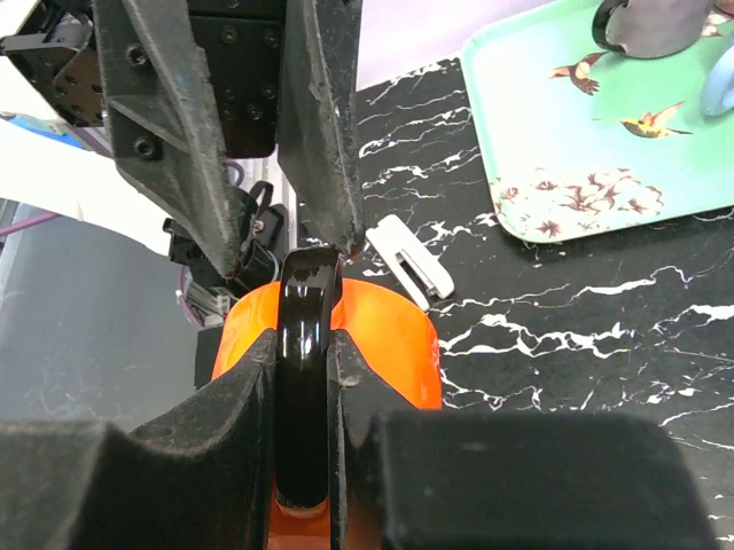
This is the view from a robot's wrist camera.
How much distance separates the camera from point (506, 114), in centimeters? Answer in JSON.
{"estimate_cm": 54.4}
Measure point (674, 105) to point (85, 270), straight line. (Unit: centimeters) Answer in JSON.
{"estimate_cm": 72.5}
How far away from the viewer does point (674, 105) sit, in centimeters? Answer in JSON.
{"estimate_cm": 48.0}
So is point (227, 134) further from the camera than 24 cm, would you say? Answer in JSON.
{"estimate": false}
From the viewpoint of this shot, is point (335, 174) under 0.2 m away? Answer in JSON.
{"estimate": true}
